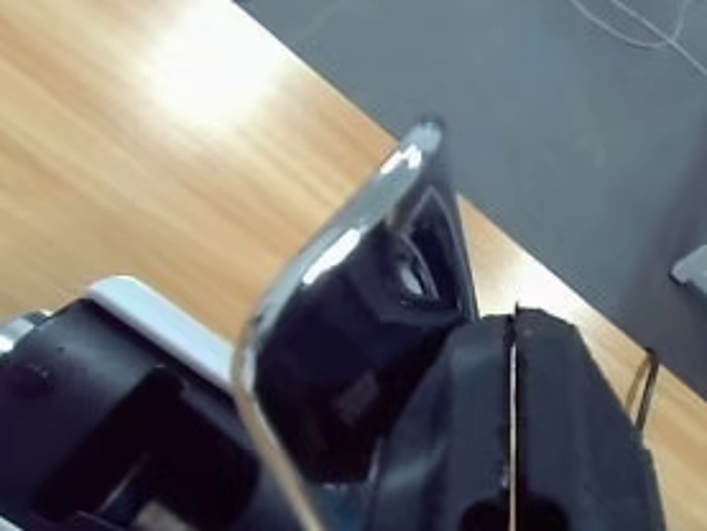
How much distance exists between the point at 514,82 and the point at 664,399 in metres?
1.511

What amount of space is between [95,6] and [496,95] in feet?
4.871

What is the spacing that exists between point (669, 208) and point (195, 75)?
5.657 ft

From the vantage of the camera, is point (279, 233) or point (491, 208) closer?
point (279, 233)

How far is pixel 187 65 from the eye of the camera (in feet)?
1.730

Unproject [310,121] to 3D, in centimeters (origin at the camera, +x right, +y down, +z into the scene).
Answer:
(-2.8, -9.7, 54.7)

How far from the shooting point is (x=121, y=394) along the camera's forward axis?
0.178 meters

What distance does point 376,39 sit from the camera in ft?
5.925

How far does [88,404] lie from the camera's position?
0.174 metres

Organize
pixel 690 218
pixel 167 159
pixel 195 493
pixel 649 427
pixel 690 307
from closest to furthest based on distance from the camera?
pixel 195 493
pixel 167 159
pixel 649 427
pixel 690 307
pixel 690 218

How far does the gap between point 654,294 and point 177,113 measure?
60.34 inches

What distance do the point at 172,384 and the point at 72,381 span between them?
0.070 ft

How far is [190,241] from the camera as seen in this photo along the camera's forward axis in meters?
0.462

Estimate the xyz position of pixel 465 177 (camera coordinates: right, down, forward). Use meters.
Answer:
(0.249, -0.196, 1.705)

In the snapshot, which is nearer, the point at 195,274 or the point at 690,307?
the point at 195,274

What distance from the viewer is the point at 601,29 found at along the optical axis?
224.3cm

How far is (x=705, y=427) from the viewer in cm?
55.1

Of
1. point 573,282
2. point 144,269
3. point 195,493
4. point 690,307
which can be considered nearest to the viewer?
point 195,493

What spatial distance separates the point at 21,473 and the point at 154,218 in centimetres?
30.8

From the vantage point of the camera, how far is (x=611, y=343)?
21.93 inches

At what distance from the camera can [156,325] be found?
19.4 cm

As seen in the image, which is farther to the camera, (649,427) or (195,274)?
(649,427)

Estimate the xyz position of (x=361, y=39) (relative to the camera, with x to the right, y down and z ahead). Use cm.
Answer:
(2.4, -49.8, 178.4)
